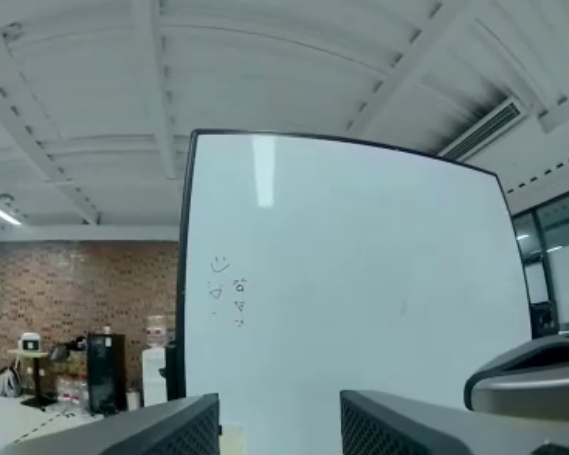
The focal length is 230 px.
Question: Is it the spot at (112, 333) or the spot at (437, 205) that's farther from the camera?
Answer: the spot at (112, 333)

Question: For this photo, is the spot at (163, 313) or the spot at (374, 336) closer to the camera?
Answer: the spot at (374, 336)

Question: Which one's nearer, the spot at (486, 175) or the spot at (296, 201)?
Answer: the spot at (296, 201)

Question: How far off is the spot at (110, 192) from whoever took this picture?
Answer: 283.9 cm

Question: Using depth, how far is the spot at (110, 192) from the spot at (296, 201)?
Answer: 331.9 cm

Question: How far is it from the spot at (437, 205) over to the spot at (374, 336)?
Answer: 48.2 cm

